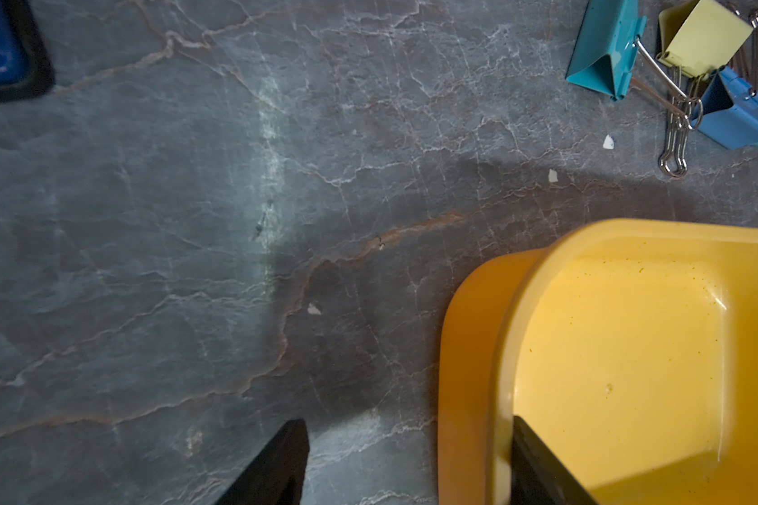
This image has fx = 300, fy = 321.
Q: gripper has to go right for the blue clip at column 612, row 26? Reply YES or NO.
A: YES
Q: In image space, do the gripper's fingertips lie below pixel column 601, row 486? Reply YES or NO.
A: NO.
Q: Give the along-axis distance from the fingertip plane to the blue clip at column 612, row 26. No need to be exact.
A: 13 cm ahead.
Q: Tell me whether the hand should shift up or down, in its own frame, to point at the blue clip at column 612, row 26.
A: The gripper should go up.
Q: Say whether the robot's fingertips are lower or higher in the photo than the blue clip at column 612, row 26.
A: In the photo, the robot's fingertips appear lower than the blue clip at column 612, row 26.
